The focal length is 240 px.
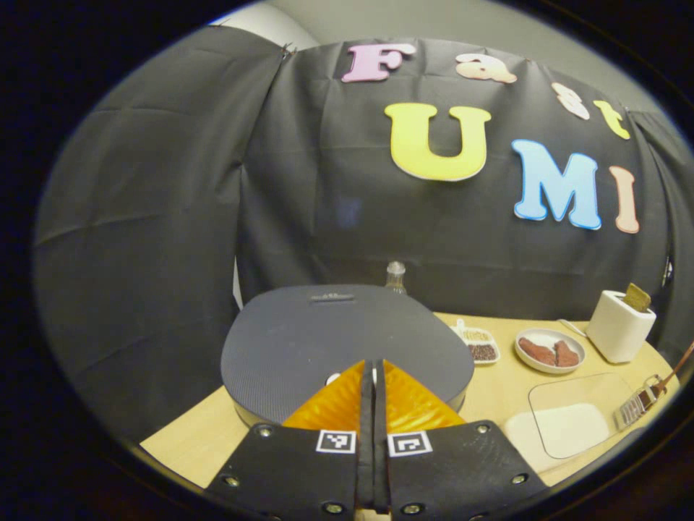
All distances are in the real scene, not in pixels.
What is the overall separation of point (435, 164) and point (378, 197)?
211 mm

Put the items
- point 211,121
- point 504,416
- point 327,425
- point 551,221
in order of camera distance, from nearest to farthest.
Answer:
1. point 327,425
2. point 504,416
3. point 551,221
4. point 211,121

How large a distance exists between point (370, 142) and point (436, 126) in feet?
0.73

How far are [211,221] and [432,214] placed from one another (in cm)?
72.9

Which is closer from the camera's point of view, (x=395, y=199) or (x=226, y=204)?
(x=395, y=199)

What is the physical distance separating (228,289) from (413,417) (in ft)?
2.78

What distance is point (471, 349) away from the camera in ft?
1.40

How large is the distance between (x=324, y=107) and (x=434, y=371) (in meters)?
0.92

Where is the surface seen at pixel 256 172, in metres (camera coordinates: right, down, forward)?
(-0.357, -0.378, 0.781)

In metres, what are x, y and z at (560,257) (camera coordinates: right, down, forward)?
(0.688, -0.016, 0.510)

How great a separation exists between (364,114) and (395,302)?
720 mm

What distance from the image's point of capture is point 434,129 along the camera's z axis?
582 mm

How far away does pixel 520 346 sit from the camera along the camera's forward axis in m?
0.40

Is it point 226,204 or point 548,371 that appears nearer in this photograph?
point 548,371

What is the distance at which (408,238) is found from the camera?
676 mm

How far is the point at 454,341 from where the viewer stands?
0.19 m

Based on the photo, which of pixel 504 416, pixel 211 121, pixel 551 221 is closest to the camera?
pixel 504 416

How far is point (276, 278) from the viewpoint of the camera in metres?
0.84

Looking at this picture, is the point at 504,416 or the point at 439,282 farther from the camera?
the point at 439,282

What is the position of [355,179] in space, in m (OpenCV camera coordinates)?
(0.020, -0.286, 0.681)

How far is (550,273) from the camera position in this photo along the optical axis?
20.98 inches

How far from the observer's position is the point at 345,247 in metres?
0.74

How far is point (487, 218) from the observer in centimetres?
58.9
